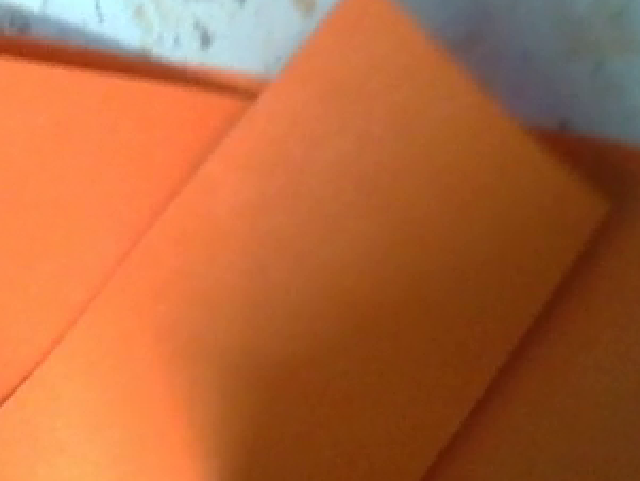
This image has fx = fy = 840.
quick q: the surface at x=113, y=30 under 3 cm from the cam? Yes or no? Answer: No.
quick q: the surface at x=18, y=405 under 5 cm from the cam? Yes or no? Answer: No.
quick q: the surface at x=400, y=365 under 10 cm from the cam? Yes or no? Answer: Yes.
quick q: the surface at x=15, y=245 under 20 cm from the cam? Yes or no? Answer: Yes.
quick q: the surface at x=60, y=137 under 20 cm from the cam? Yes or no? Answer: Yes.
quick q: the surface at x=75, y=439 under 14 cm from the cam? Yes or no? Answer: Yes.
